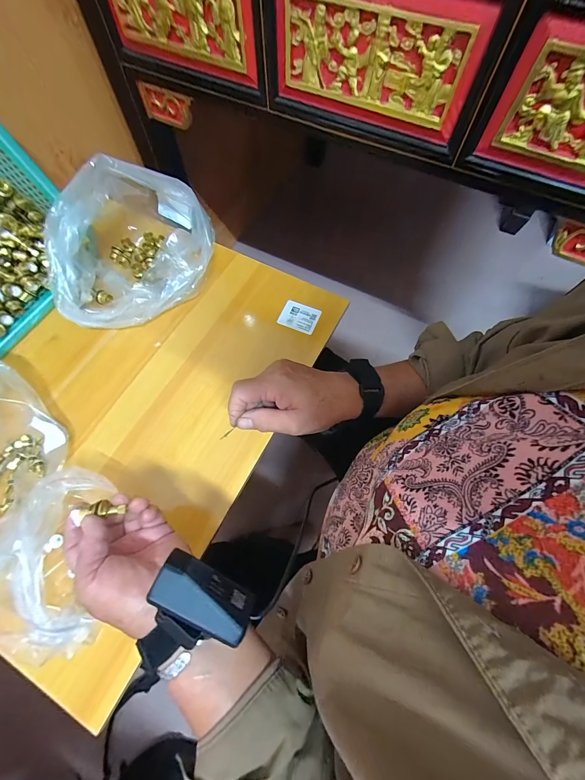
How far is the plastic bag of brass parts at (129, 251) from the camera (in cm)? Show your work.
Edge pixels: (104, 154), (104, 328)
Real size: about 26.1 cm
Size in pixels = 328 - 154 = 174 px
Focal length: about 310 px
Distance = focal length * real size / size in pixels = 310 * 26.1 / 174 = 46.5 cm
